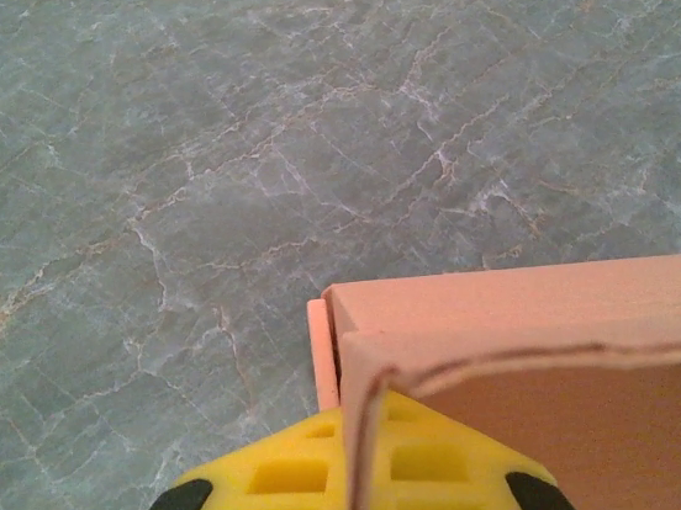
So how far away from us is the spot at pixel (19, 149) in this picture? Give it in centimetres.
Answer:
21.9
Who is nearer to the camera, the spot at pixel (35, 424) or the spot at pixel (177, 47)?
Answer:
spot at pixel (35, 424)
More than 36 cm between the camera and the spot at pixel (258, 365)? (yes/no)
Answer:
No
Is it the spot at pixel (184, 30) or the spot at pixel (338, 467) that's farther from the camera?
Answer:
spot at pixel (184, 30)
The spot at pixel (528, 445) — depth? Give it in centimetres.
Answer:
17.0
